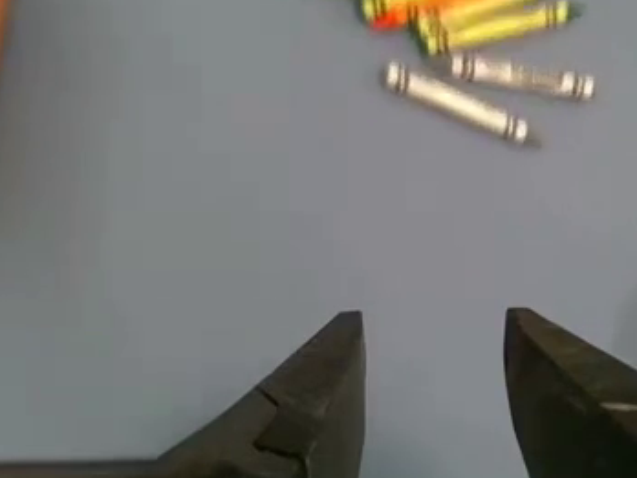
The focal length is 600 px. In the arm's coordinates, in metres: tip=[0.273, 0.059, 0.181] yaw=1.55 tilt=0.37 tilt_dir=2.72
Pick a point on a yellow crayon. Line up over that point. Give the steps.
Yellow crayon: at (506, 26)
Spot straight below the gripper: (341, 275)
Gap right in the image ≈ 0.082 m
Gap up in the image ≈ 0.126 m
Image right, in the arm's axes = (cos(yaw), sin(yaw)) = (cos(1.55), sin(1.55)) = (0.021, 1.000)
Image up, in the arm's axes = (-sin(yaw), cos(yaw)) = (-1.000, 0.021)
Move = gap right * image right + gap up * image up = 0.082 * (0.021, 1.000) + 0.126 * (-1.000, 0.021) = (-0.124, 0.085) m
Target = tip + move = (0.273, 0.059) + (-0.124, 0.085) = (0.149, 0.144) m
Length of the move = sqrt((-0.124)^2 + 0.085^2) = 0.150 m
Already lined up (within 0.02 m)? 0.150 >= 0.02, so no
